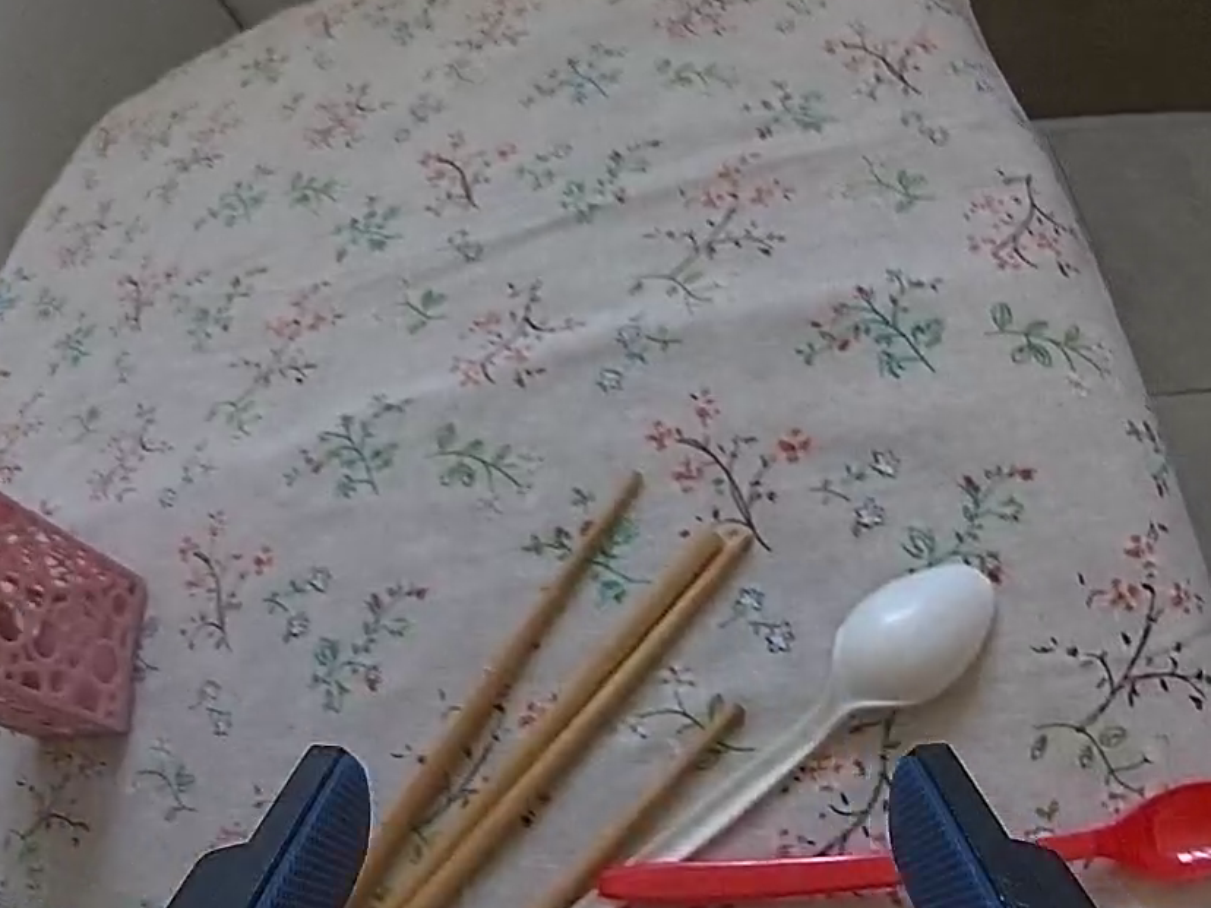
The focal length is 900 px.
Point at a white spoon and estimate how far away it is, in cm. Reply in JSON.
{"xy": [854, 696], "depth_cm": 24.0}
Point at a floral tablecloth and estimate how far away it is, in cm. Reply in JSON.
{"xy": [664, 243], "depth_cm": 34.3}
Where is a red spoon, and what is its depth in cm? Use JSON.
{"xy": [1194, 832], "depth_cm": 19.7}
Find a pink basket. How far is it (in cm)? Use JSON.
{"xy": [6, 623], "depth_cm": 26.0}
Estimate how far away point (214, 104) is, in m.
0.499
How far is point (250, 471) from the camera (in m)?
0.349
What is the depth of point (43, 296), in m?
0.469
